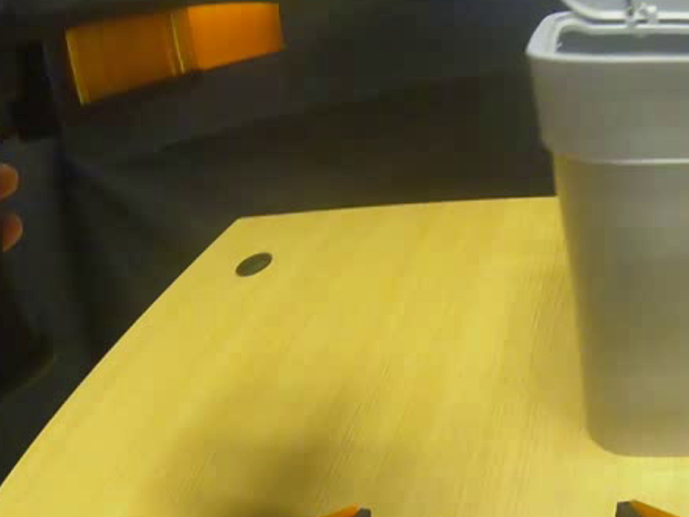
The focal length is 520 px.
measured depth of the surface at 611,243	0.177 m
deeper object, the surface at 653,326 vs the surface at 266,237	the surface at 266,237
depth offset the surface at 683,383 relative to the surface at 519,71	-0.324 m
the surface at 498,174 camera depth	0.621 m
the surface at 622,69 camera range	0.131 m
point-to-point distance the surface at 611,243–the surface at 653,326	0.056 m
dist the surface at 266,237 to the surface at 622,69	0.628 m
